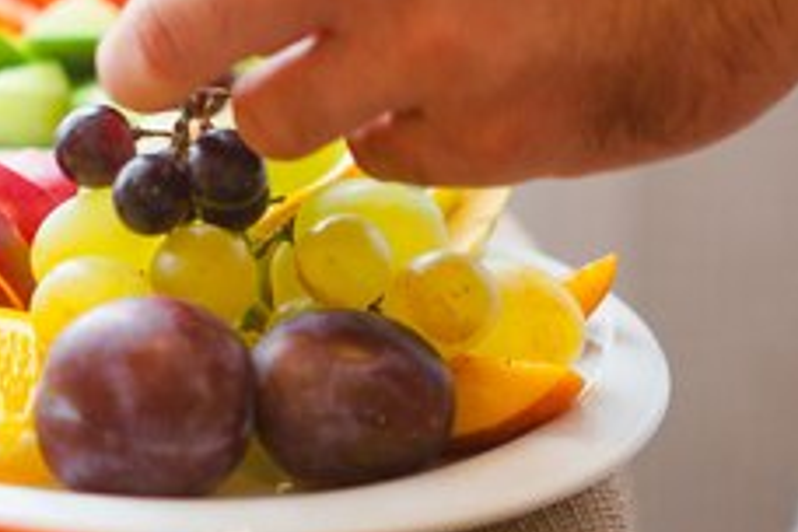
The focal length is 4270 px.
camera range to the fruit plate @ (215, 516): 994 mm
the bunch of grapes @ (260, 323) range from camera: 1094 mm
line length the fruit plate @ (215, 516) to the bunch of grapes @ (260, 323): 109 mm
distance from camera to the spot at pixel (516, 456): 1046 mm
